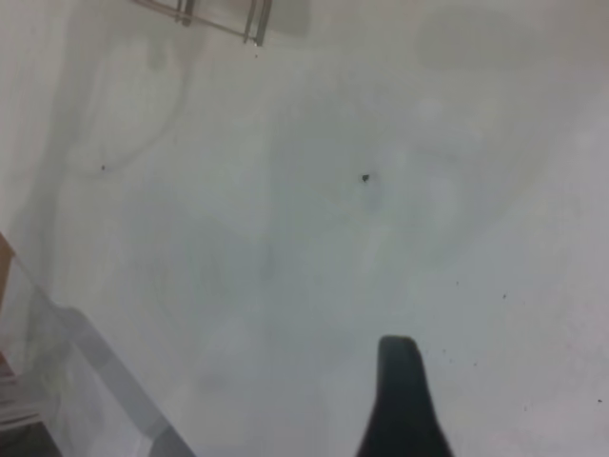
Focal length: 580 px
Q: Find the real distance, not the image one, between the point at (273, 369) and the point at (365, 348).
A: The distance of the point at (273, 369) from the point at (365, 348) is about 7.4 cm.
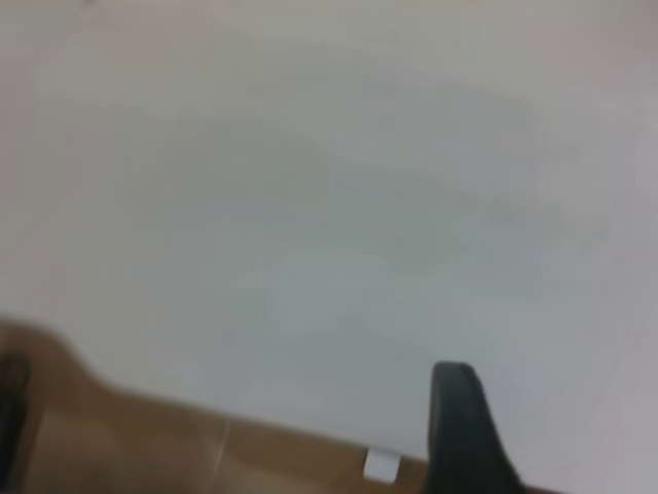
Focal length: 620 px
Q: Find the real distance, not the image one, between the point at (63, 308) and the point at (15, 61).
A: The distance of the point at (63, 308) from the point at (15, 61) is about 20.0 cm.
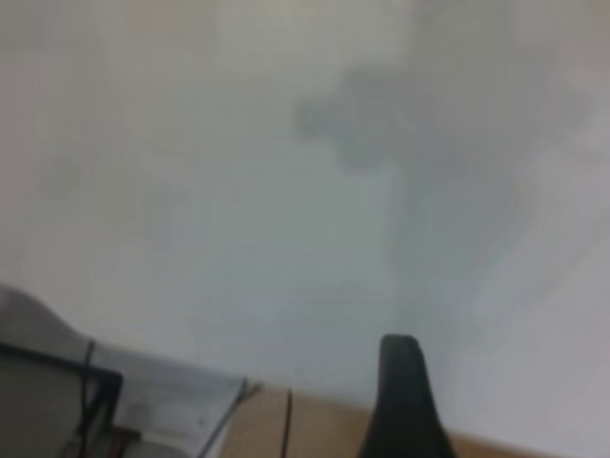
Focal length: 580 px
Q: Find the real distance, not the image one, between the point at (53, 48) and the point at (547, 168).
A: The distance of the point at (53, 48) from the point at (547, 168) is about 27.7 cm.
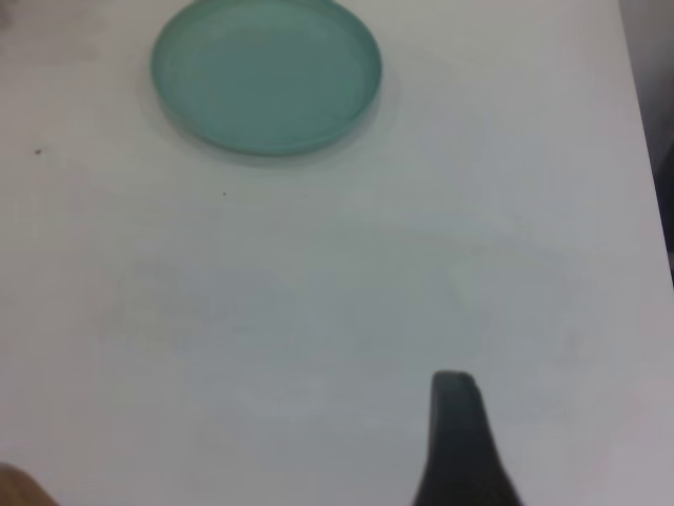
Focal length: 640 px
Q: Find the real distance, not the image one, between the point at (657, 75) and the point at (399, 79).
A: The distance of the point at (657, 75) from the point at (399, 79) is about 50.6 cm.
